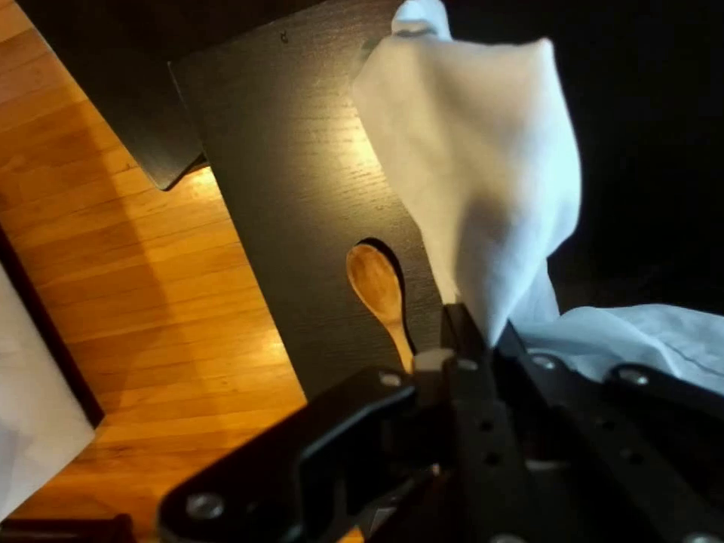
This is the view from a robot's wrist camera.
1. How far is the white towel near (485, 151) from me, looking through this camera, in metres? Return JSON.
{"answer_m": 0.153}
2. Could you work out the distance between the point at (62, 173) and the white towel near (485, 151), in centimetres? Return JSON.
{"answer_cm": 166.0}
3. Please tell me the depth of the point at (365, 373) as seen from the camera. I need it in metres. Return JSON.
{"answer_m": 0.123}
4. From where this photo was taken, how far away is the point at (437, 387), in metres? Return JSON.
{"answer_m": 0.126}
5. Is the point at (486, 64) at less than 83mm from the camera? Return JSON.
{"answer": false}
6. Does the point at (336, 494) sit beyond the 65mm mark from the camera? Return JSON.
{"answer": true}
